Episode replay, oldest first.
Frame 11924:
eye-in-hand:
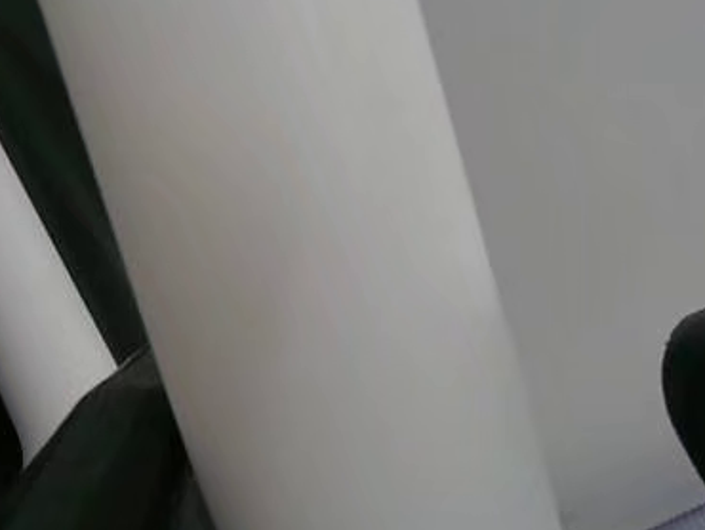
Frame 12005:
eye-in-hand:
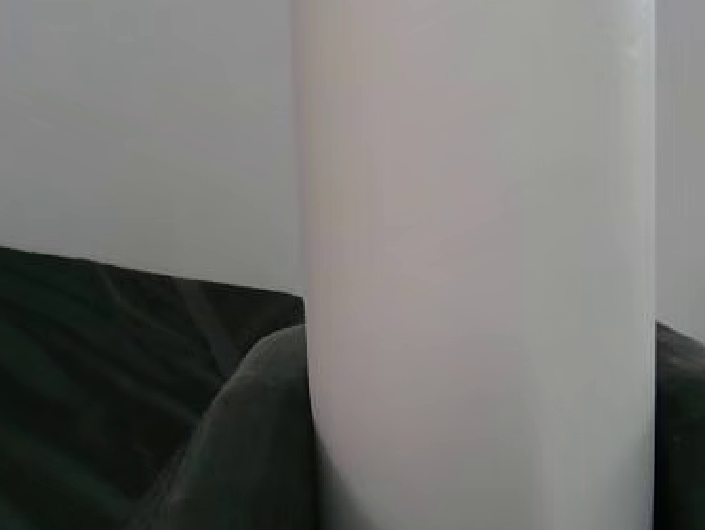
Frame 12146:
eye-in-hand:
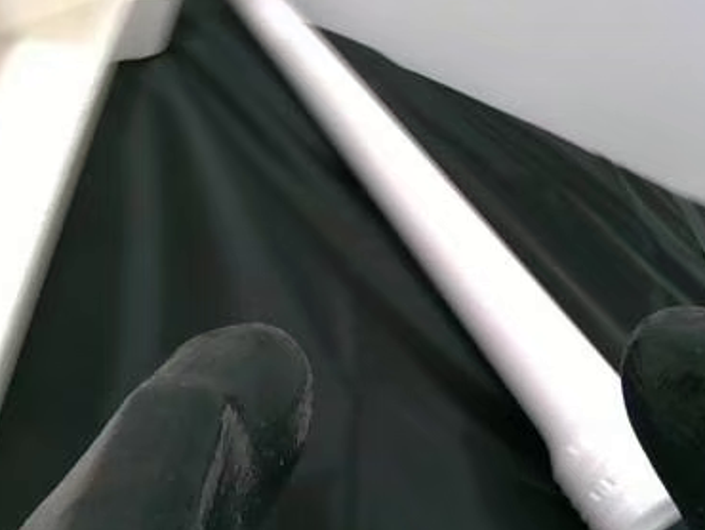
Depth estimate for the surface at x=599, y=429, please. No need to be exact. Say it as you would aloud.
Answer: Twenty-six centimetres.
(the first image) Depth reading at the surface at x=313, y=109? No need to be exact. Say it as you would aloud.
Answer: Six centimetres.
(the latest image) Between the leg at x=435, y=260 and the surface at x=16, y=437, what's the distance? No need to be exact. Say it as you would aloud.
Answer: Eighteen centimetres.
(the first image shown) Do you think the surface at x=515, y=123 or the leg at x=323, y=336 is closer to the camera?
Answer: The leg at x=323, y=336.
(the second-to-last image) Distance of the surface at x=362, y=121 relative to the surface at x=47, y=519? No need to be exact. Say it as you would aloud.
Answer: Thirty centimetres.
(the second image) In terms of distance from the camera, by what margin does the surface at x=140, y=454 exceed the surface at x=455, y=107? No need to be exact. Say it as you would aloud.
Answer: Thirty-one centimetres.
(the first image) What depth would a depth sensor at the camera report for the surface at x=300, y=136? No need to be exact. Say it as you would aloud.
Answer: Six centimetres.
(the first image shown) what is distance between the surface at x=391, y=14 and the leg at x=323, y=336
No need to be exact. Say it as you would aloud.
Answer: Three centimetres.
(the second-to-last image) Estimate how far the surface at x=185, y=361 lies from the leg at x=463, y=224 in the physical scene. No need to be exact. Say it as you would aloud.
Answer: Forty-two centimetres.
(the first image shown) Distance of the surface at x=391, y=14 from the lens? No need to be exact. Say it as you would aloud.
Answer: Seven centimetres.
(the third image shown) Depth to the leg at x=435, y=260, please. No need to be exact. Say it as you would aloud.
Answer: Thirty-two centimetres.
